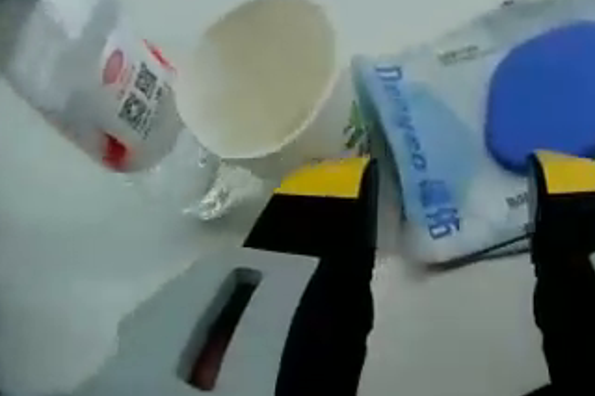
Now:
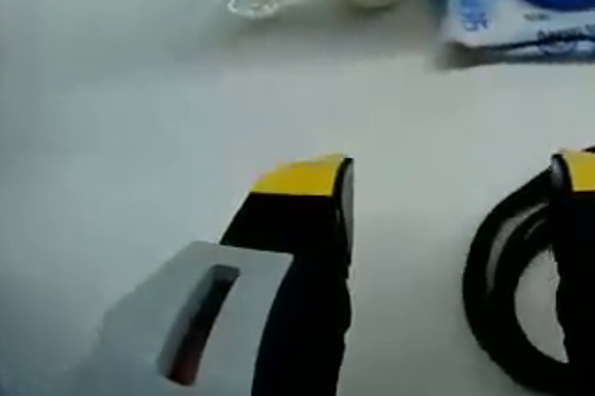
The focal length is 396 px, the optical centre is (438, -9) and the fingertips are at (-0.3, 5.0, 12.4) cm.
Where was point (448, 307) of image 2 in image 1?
out of view
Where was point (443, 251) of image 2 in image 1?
out of view
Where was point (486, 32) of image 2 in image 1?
[460, 236]
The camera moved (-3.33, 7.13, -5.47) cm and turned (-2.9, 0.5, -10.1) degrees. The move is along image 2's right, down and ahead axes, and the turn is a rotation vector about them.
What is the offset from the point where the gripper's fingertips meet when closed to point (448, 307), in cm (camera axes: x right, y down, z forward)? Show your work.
Same point in image 1: out of view, so can't triangulate
Estimated depth ~ 11.5 cm
Right of the camera ~ 0.4 cm
Down from the camera ~ 12.0 cm
Offset = (right, down, depth) - fingertips = (0.4, 12.0, 11.5) - (-0.3, 5.0, 12.4) = (0.7, 7.0, -0.9) cm
Is that point where the fingertips would close? no
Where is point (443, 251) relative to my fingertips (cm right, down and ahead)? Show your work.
Same point in image 1: out of view, so can't triangulate
Estimated depth ~ 13.1 cm
Right of the camera ~ 0.2 cm
Down from the camera ~ 10.2 cm
Offset = (right, down, depth) - fingertips = (0.2, 10.2, 13.1) - (-0.3, 5.0, 12.4) = (0.5, 5.2, 0.7) cm
Is that point where the fingertips would close? no
